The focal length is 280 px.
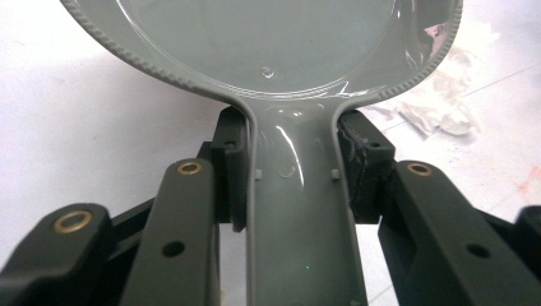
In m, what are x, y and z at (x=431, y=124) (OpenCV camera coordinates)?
(0.133, -0.024, 0.228)

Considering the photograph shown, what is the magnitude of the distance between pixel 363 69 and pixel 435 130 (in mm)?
154

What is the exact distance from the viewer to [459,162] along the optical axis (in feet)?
0.744

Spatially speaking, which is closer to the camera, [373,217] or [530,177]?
[373,217]

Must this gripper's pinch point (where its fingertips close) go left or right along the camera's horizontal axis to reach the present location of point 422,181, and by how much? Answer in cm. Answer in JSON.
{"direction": "right", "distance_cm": 3.5}

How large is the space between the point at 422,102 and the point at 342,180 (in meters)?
0.186

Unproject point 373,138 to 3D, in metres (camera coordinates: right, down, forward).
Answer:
(0.032, -0.005, 0.085)

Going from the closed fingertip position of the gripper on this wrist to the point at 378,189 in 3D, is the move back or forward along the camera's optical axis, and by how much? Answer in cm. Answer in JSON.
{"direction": "back", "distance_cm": 2.4}

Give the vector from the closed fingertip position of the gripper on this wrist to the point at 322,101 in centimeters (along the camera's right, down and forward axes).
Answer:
(1.6, -1.6, 0.2)

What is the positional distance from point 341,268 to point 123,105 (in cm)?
17.3

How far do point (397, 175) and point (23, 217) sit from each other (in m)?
0.177

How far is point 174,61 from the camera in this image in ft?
0.363

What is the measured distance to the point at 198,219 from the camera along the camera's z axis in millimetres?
60

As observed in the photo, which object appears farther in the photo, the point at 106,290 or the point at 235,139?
the point at 235,139

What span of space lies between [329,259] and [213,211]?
0.036m

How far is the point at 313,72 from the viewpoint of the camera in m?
0.121

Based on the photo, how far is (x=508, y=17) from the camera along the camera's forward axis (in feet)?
1.227

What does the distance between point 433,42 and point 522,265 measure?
4.04 inches

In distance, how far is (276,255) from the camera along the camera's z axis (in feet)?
0.257

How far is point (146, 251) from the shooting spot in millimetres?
53

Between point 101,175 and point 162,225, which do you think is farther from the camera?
point 101,175

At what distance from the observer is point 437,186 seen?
0.232ft

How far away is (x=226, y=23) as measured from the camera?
12.2cm

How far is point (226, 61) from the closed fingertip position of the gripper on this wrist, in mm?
42

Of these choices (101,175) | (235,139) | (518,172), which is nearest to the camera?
(235,139)

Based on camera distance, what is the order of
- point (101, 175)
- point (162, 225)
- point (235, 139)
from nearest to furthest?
point (162, 225)
point (235, 139)
point (101, 175)

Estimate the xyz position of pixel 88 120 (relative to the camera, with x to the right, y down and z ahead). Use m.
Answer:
(-0.115, -0.021, 0.174)
